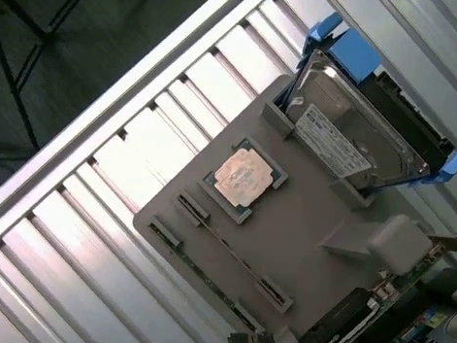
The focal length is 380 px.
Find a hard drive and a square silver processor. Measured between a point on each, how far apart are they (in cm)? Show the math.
Hard drive: at (342, 139), depth ≈ 27.4 cm
Square silver processor: at (239, 178), depth ≈ 35.0 cm
Gap in the image plane ≈ 7.6 cm
Depth gap = 35.0 - 27.4 = 7.6 cm
Straight-line distance = sqrt(gap in the image plane^2 + depth gap^2) = sqrt(7.6^2 + 7.6^2) = 10.7 cm
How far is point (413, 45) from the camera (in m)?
0.375
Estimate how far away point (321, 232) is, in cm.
36.6
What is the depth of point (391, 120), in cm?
22.0
